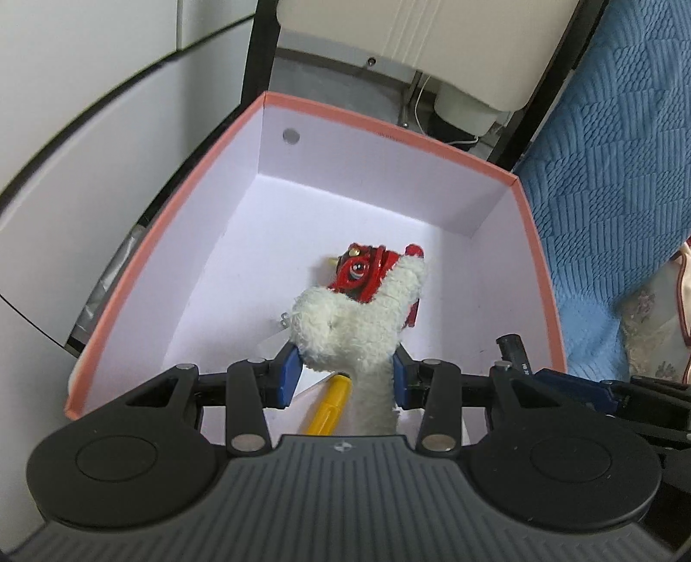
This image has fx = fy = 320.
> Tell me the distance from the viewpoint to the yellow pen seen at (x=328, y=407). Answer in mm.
251 mm
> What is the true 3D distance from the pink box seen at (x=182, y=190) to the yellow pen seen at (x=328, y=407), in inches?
7.9 in
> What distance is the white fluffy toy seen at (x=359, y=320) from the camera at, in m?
0.152 m
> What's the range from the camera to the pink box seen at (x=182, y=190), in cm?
21.1 cm
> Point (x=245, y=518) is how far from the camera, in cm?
4.1 cm
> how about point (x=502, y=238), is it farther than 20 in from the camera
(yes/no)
no
